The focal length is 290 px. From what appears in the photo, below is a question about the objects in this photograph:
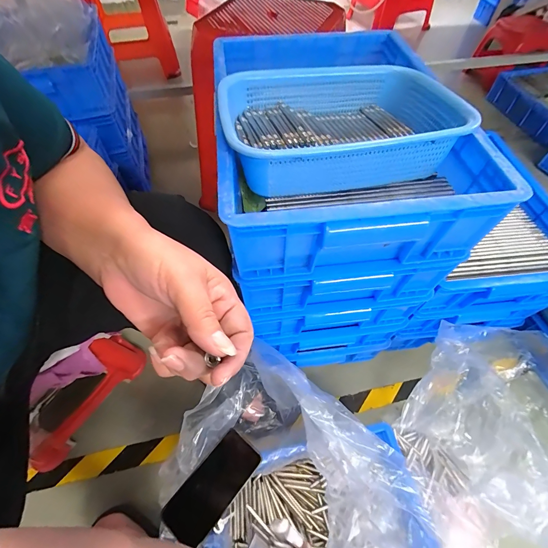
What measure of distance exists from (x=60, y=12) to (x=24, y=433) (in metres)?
0.930

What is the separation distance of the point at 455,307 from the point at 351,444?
0.347m

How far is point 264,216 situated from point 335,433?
0.920 feet

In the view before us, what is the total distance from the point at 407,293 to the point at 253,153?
1.044 ft

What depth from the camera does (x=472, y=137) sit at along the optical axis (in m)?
0.335

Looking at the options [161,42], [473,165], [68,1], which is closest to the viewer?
[473,165]

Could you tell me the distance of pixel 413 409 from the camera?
0.594m

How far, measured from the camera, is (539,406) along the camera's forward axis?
62.9 centimetres

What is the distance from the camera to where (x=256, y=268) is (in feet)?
1.133

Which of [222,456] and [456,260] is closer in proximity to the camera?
[456,260]

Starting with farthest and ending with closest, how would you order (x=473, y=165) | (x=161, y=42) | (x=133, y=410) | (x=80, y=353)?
(x=161, y=42) > (x=133, y=410) > (x=80, y=353) > (x=473, y=165)

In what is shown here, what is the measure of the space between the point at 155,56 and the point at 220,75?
124.4 cm

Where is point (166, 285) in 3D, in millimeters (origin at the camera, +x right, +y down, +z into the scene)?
(-72, 8, 194)

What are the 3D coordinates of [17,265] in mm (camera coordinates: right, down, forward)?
(-205, -7, 234)

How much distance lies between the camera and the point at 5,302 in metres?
0.230

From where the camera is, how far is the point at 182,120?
140.4cm

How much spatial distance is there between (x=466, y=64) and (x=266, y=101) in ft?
5.124

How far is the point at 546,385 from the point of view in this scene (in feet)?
2.155

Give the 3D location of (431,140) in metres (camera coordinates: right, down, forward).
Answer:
(0.166, -0.141, 0.309)

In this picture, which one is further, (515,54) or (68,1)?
(515,54)

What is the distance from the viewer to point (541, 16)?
1.515 meters

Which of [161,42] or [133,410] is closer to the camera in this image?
[133,410]

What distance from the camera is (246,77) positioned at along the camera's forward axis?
15.85 inches
